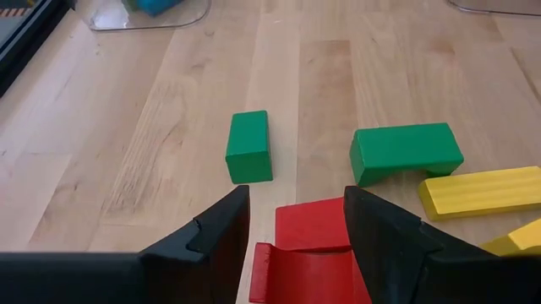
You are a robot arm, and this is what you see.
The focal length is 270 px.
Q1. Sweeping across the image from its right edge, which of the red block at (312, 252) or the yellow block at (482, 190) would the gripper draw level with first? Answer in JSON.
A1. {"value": "the yellow block"}

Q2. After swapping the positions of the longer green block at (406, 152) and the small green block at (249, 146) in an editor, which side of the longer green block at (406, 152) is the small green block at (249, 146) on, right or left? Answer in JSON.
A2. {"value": "right"}

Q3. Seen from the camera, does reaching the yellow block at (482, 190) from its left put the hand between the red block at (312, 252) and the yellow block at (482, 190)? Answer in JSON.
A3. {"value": "yes"}

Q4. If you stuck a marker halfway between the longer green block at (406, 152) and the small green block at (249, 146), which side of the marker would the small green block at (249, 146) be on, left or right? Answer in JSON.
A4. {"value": "left"}

